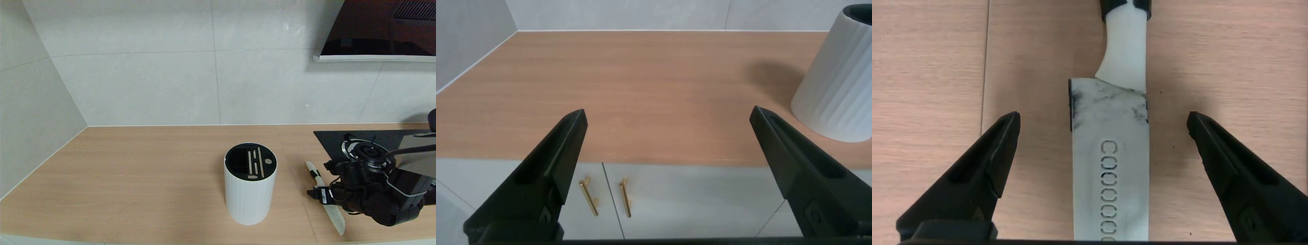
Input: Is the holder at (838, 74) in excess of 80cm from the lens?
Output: No.
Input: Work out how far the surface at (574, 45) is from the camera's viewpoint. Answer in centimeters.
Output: About 69.1cm.
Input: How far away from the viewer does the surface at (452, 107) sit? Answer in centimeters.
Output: About 46.5cm.
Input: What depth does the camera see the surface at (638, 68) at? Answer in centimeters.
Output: About 57.6cm.
